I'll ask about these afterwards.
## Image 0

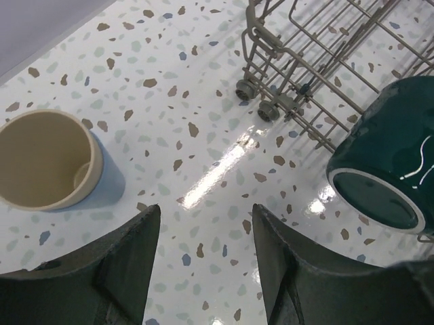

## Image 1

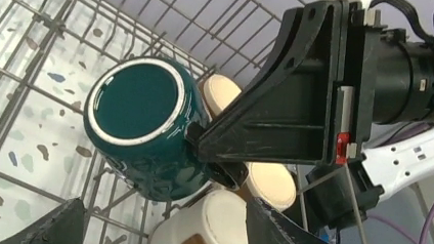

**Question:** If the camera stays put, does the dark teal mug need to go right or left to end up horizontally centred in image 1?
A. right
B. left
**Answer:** A

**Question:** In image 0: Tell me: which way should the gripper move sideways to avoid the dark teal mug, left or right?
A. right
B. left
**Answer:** B

